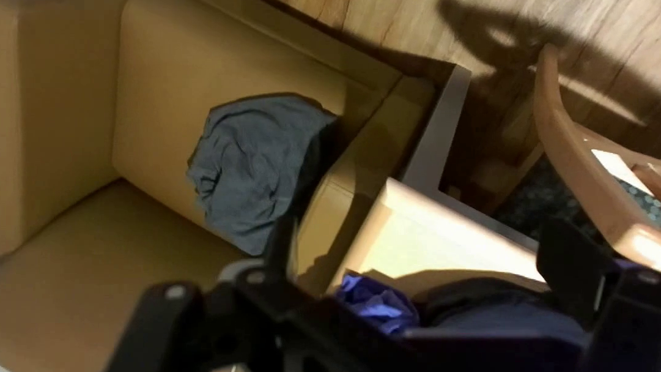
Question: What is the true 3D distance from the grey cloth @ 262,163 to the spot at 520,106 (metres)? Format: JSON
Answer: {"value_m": 0.749}

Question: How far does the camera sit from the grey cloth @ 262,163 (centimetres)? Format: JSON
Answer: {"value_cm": 86.8}

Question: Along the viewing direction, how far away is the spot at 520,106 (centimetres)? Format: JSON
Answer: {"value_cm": 120.8}

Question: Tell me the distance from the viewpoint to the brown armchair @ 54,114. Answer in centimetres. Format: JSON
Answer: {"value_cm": 91.9}

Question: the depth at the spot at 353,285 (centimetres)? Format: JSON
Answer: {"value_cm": 61.5}

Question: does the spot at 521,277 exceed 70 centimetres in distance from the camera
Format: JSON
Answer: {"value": false}

